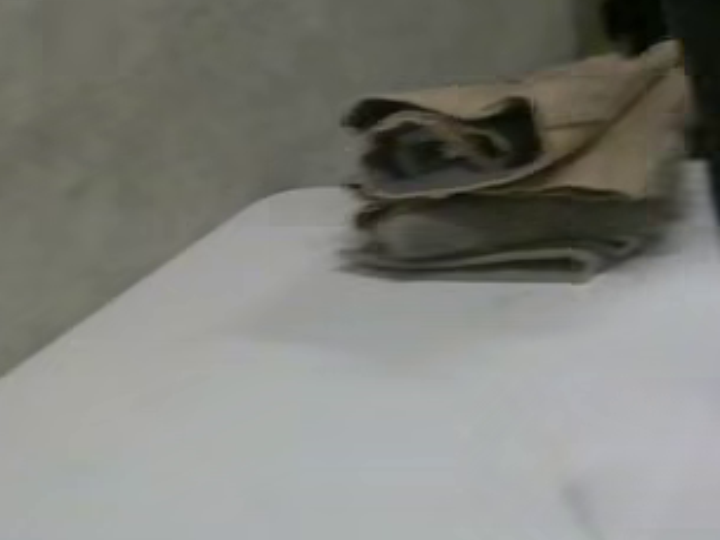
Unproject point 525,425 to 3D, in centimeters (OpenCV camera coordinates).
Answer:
(8.3, 7.9, 49.2)

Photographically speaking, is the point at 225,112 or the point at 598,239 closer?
the point at 598,239

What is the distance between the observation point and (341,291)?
70.8cm

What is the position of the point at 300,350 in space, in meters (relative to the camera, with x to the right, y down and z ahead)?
(-0.041, 0.054, 0.635)

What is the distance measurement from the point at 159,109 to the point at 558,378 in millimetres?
521

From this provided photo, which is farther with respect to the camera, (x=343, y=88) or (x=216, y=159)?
(x=343, y=88)

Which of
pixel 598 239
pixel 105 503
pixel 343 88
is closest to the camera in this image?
pixel 105 503

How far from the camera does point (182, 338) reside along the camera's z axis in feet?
2.33

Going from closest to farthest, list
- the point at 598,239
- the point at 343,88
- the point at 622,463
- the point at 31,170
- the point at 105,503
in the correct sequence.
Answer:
the point at 622,463, the point at 105,503, the point at 598,239, the point at 31,170, the point at 343,88

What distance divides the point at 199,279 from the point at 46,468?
273 millimetres

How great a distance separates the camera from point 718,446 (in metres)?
0.44

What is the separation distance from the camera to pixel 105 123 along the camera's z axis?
2.735 feet

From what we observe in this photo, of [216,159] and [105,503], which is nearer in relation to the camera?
[105,503]

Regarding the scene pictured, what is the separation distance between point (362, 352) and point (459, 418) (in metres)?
0.11

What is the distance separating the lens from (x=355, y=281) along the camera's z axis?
28.16 inches

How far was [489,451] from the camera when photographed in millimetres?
481

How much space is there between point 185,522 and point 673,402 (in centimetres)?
25.6

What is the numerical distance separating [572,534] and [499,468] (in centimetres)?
6.0

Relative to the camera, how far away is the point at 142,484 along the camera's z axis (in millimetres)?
537

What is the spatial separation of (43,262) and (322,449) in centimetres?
37.7

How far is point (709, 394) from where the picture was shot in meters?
0.48

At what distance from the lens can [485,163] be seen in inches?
25.08

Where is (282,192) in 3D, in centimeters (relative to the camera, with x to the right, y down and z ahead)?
(-8.9, -8.9, 103.9)
